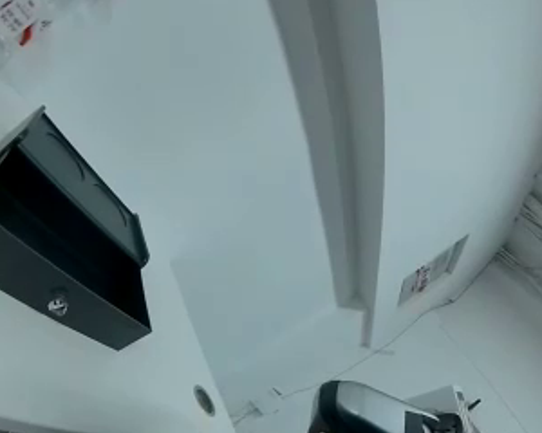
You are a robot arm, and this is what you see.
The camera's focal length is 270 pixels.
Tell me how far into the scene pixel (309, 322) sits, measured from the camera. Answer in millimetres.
~1432 millimetres.
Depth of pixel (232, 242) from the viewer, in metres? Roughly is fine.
~0.91 metres.
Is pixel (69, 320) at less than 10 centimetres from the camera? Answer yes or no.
No.
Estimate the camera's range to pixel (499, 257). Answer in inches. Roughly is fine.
~80 inches.
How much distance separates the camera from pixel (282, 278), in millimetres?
~1129 millimetres.
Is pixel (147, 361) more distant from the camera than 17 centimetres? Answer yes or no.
Yes.
